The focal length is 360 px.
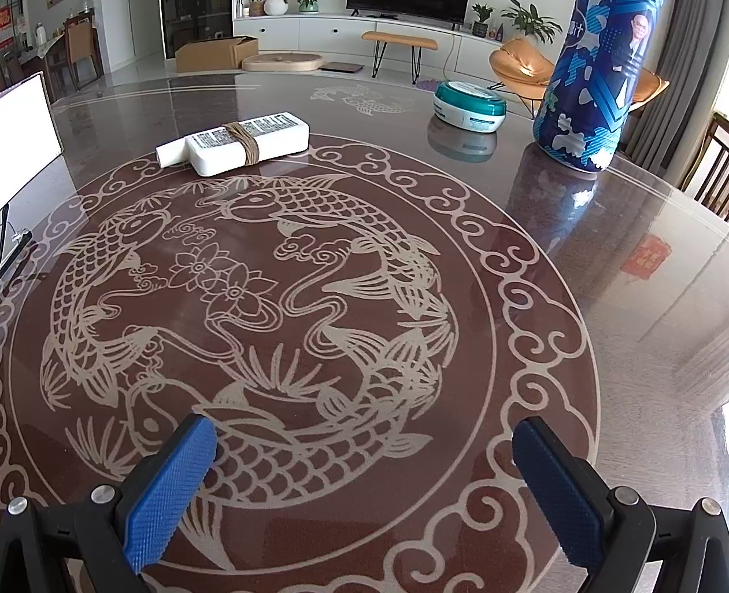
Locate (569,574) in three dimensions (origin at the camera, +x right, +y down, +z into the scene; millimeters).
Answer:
(75, 99, 83)

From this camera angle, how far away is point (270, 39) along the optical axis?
2234mm

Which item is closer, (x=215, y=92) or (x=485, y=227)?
(x=485, y=227)

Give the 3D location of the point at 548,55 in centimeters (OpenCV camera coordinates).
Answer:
(131.0, -175.1, 186.7)

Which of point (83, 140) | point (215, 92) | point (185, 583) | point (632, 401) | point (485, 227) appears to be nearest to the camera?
point (185, 583)

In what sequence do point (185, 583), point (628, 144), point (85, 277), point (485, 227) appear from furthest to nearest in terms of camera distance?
point (628, 144), point (485, 227), point (85, 277), point (185, 583)

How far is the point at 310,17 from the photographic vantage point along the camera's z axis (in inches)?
80.73

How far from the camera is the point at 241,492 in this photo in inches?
3.93

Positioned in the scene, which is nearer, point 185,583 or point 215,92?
point 185,583

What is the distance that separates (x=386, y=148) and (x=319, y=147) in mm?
51

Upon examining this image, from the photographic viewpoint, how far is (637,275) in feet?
0.641

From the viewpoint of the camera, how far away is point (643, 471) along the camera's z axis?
10.8 centimetres

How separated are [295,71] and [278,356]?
8.389 feet

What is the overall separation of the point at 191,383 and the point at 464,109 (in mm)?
307

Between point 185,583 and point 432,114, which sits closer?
point 185,583

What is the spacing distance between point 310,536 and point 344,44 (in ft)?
9.382

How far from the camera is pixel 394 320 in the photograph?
0.152 metres

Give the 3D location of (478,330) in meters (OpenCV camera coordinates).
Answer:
(0.051, 0.015, 0.152)

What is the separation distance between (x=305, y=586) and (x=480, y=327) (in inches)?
4.95

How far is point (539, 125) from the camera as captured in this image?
288 mm

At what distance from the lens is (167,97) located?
34.6 cm

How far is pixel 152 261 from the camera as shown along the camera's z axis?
0.535 ft

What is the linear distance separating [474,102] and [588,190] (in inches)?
5.14
